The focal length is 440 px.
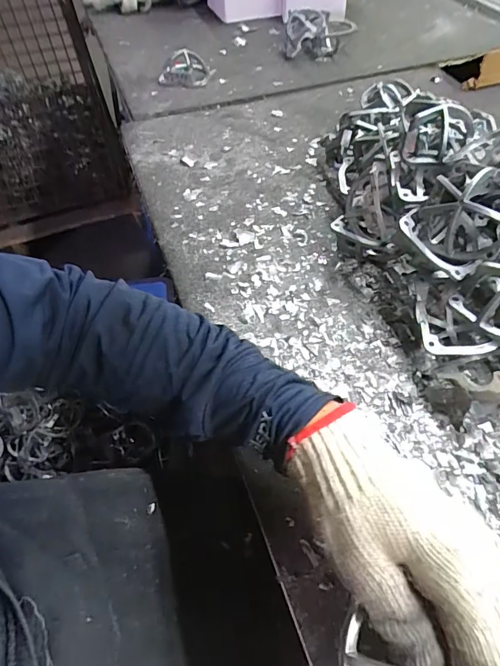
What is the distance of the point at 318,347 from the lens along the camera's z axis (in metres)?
0.424

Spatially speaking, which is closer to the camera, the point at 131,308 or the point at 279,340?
the point at 131,308

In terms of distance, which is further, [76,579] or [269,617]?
[269,617]

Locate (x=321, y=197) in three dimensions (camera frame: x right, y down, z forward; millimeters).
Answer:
(94, -178, 572)

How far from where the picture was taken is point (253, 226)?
53.7 centimetres

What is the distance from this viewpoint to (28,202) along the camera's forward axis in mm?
1520

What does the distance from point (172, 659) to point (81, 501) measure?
0.167 metres

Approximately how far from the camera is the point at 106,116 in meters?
1.543

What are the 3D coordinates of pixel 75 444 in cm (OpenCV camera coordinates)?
(-37.7, 24.0, 93.9)

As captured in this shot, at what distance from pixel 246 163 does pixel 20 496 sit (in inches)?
19.76

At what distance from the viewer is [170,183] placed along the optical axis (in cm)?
59.9

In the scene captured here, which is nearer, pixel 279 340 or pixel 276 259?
pixel 279 340

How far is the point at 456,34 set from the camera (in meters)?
0.906

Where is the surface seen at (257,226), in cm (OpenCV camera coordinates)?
(0.9, -13.2, 53.7)

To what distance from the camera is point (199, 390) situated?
0.289 m

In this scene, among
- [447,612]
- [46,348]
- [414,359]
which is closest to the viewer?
[447,612]

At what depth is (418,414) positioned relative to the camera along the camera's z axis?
1.235 ft

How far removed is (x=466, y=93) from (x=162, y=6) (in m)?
0.790

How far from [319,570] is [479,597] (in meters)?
0.116

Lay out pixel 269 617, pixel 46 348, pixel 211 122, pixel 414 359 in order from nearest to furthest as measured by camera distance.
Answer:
pixel 46 348 < pixel 414 359 < pixel 269 617 < pixel 211 122

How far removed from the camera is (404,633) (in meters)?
0.224

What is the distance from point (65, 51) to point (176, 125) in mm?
1835

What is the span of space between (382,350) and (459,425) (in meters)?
0.094
